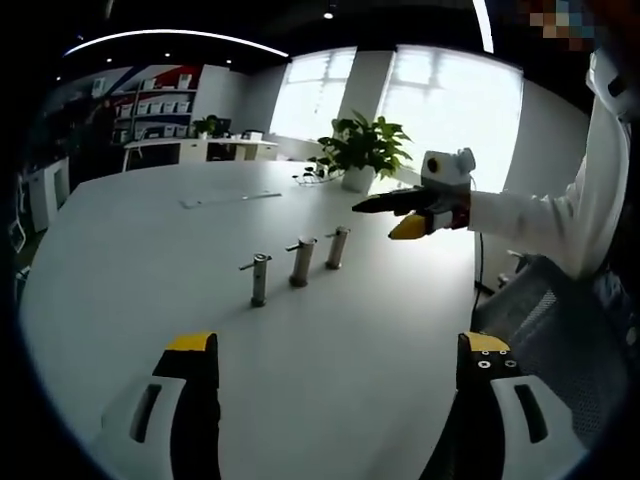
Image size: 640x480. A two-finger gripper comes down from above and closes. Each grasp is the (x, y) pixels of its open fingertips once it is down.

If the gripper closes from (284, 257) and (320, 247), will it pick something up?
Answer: No

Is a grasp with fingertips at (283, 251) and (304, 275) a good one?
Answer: Yes

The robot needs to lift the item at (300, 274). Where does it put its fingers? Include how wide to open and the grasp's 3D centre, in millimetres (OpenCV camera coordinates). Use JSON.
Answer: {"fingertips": [[290, 255], [314, 267]], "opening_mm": 37, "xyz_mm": [-40, 22, 269]}

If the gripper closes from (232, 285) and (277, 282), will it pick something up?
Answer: Yes

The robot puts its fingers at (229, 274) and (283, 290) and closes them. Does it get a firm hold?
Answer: Yes

